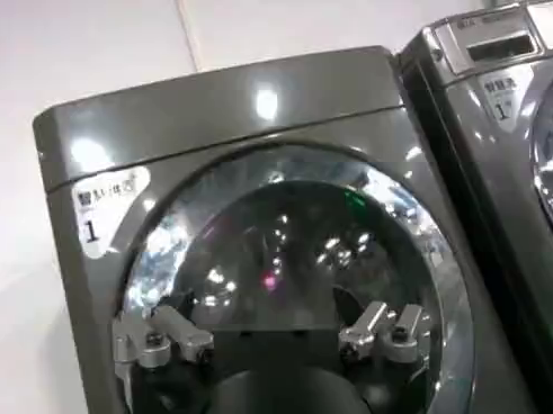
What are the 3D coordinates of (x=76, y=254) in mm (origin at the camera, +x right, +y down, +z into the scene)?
(-295, 70, 524)

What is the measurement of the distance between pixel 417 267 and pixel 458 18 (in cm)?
54.2

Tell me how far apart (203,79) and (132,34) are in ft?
3.234

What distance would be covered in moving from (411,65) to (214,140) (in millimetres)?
487

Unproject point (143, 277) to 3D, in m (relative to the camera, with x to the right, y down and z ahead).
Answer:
(-0.188, 0.100, 0.512)

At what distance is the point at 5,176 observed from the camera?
113.5cm

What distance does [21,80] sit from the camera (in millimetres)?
1236

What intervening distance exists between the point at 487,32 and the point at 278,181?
0.578 m

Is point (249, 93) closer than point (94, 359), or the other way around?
point (94, 359)

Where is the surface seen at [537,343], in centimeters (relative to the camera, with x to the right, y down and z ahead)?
(47.3, 24.9, 70.3)

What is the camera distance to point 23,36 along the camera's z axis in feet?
4.205

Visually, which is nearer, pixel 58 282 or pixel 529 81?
pixel 529 81

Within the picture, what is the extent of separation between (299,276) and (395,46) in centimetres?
145.9

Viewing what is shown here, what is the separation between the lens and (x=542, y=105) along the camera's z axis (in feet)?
2.555

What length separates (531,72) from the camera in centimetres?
79.4

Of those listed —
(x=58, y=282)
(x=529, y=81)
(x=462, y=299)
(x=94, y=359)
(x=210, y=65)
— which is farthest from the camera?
(x=210, y=65)

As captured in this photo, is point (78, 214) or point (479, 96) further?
point (479, 96)

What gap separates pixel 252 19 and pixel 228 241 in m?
1.287

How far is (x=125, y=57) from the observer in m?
1.357

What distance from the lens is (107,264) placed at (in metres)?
0.523

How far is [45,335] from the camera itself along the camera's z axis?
104.6cm

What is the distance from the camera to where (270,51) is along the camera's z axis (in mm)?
1529

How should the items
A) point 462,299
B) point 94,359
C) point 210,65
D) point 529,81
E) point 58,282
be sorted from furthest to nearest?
point 210,65, point 58,282, point 529,81, point 462,299, point 94,359
